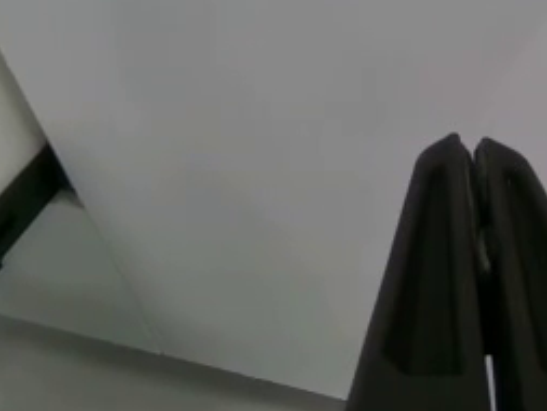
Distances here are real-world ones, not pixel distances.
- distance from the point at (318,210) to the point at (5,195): 229 mm
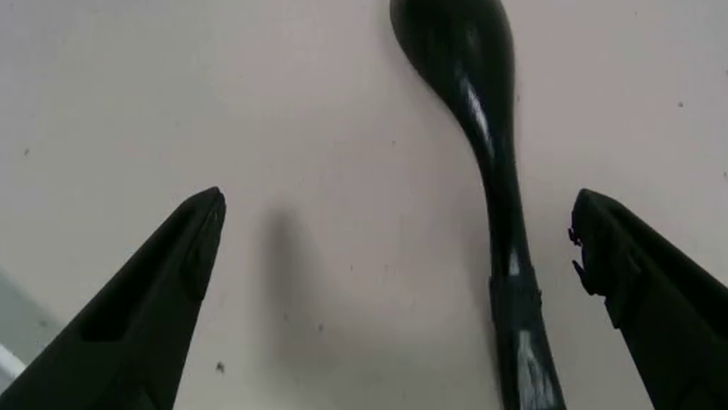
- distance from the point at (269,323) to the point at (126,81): 104 mm
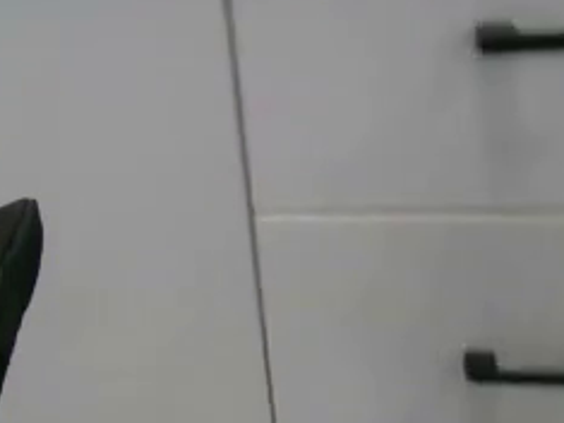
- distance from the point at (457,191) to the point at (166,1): 201 mm
